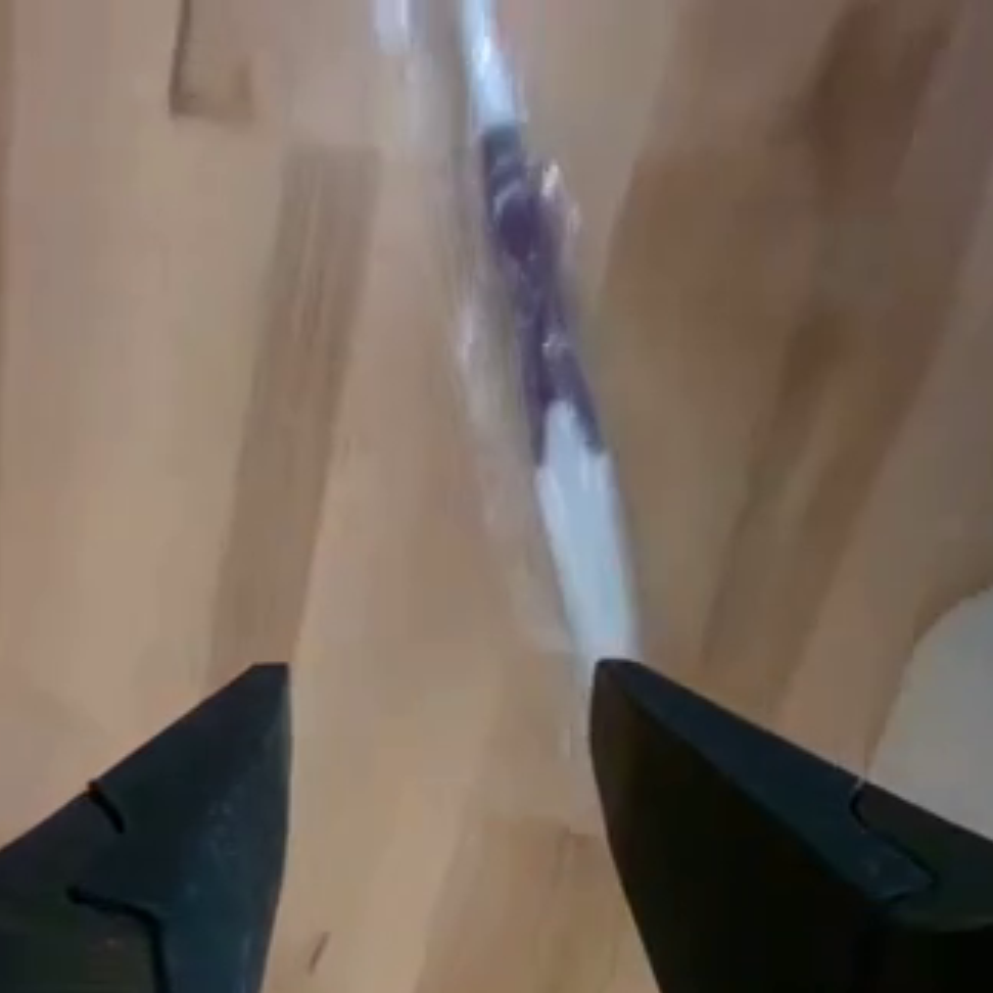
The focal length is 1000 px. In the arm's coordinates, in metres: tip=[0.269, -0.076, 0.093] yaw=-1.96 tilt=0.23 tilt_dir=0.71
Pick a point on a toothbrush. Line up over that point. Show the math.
Toothbrush: pixel (580, 516)
Where the gripper would land: (518, 517)
Error right in the picture ≈ 0.013 m
Error up in the picture ≈ 0.001 m
Picture right, in the arm's axes = (cos(yaw), sin(yaw)) = (cos(-1.96), sin(-1.96)) = (-0.379, -0.925)
Picture up, in the arm's axes = (-sin(yaw), cos(yaw)) = (0.925, -0.379)
Move = error right × picture right + error up × picture up = 0.013 × (-0.379, -0.925) + 0.001 × (0.925, -0.379) = (-0.004, -0.012) m
New position = tip + move = (0.269, -0.076) + (-0.004, -0.012) = (0.265, -0.088) m
Distance to move = √((-0.004)² + (-0.012)²) = 0.013 m
Lined up already (within 0.02 m)? 0.013 < 0.02, so yes
